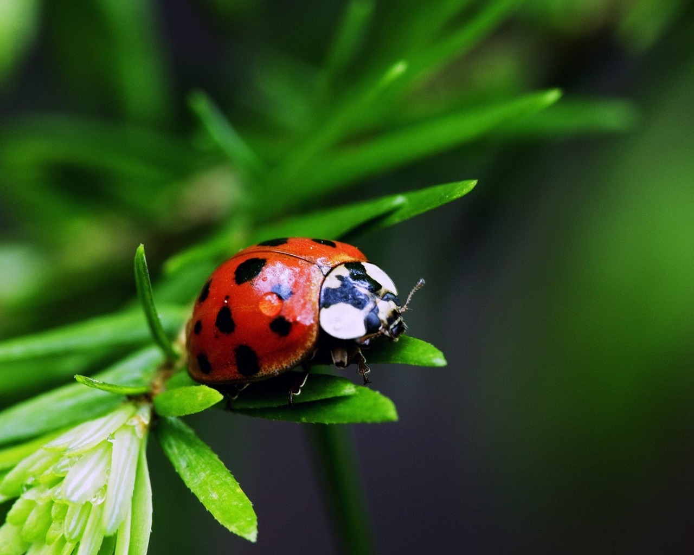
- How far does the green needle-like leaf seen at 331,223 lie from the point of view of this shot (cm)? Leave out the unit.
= 3.2
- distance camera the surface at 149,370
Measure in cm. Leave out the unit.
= 3.1
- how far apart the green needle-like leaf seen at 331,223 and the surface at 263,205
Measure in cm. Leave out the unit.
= 0.6
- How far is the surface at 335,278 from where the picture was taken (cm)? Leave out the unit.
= 3.1
